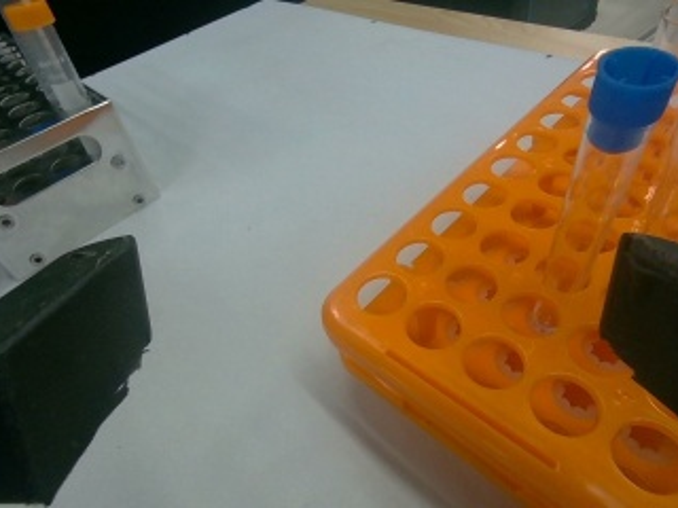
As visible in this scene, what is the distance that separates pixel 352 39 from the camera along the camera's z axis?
46.5 centimetres

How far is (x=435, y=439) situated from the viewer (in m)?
0.162

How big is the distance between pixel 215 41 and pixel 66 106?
30.1cm

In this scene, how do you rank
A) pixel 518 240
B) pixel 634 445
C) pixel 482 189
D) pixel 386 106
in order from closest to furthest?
pixel 634 445 < pixel 518 240 < pixel 482 189 < pixel 386 106

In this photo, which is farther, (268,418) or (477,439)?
(268,418)

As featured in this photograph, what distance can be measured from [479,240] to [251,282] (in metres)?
0.127

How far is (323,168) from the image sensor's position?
0.314 metres

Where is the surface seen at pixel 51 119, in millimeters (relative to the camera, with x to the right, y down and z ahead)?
(-164, -77, 261)

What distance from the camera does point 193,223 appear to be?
0.294m

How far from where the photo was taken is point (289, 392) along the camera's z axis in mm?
199

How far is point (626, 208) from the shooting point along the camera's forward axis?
0.585 feet

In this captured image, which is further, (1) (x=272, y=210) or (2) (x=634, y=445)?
(1) (x=272, y=210)

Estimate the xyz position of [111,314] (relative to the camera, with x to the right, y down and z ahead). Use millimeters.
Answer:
(-37, 10, 75)

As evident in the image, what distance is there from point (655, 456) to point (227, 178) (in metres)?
0.282

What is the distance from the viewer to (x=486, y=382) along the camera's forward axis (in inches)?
5.49

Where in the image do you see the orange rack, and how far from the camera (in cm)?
(484, 350), 14.6 cm

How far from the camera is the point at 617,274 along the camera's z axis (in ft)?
0.257
